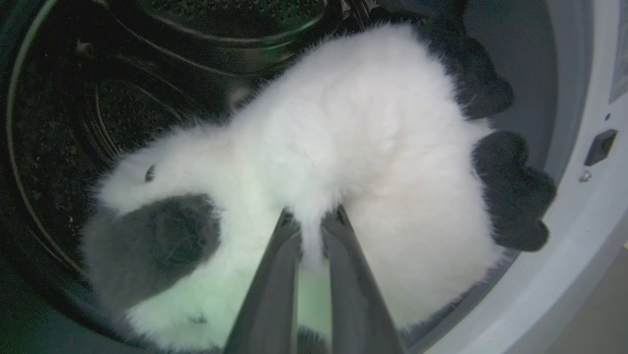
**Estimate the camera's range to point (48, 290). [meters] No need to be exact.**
I'd say 0.14 meters.

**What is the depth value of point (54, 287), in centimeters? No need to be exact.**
The depth is 14 centimeters.

